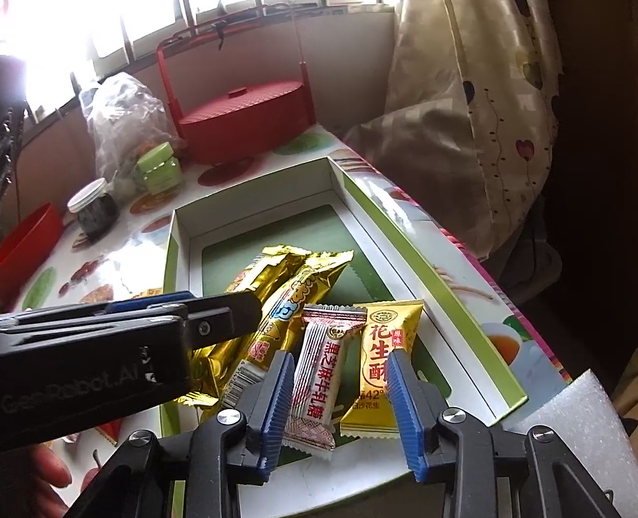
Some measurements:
### Give me the depth of the point at (238, 411). Tell me briefly.
The distance from the camera to the point at (238, 411) is 3.0 in.

### Give me the depth of the point at (368, 311). Tell me briefly.
The distance from the camera to the point at (368, 311) is 6.2 in.

### Give me the depth of the point at (244, 135). Tell me briefly.
The distance from the camera to the point at (244, 135) is 15.6 in.

### Give me the depth of the point at (426, 463). Tell me briefly.
The distance from the camera to the point at (426, 463) is 2.3 in.

